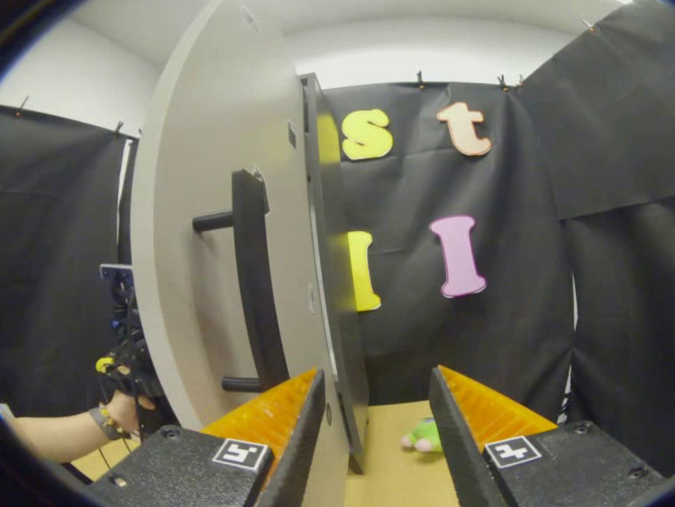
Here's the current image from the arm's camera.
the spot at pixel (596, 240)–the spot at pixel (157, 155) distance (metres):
1.006
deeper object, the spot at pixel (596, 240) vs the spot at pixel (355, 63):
spot at pixel (355, 63)
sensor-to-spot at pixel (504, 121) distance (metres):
0.848
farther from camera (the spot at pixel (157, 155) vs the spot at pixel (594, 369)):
spot at pixel (594, 369)
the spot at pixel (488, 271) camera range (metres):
0.848
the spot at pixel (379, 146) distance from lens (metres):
0.989
